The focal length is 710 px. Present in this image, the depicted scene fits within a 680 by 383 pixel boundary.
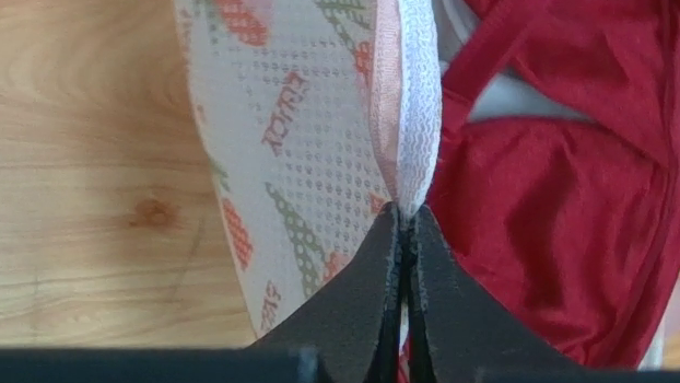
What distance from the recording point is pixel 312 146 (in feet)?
0.568

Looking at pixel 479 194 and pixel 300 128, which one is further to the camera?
pixel 479 194

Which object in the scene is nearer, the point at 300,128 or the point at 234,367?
the point at 234,367

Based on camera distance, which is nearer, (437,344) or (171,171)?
(437,344)

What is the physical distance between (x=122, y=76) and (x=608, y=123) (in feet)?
0.625

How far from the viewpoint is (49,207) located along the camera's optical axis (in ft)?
0.847

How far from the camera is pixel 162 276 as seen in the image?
0.896 feet

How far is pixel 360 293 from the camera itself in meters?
0.100

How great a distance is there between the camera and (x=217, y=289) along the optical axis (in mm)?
281

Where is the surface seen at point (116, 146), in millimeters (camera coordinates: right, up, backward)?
(-80, 17, -265)

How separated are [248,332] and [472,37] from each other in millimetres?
144

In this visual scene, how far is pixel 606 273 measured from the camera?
0.286 m

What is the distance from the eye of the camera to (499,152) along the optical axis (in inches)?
11.00

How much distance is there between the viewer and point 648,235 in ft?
0.958

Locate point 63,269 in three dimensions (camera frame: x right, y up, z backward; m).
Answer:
(-0.095, -0.027, -0.261)

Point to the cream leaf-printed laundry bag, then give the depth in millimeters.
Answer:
(259,46), 184 millimeters

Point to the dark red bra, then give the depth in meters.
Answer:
[587, 177], 0.282 meters

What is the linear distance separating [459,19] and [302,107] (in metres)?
0.139

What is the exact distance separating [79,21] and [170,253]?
0.090 metres
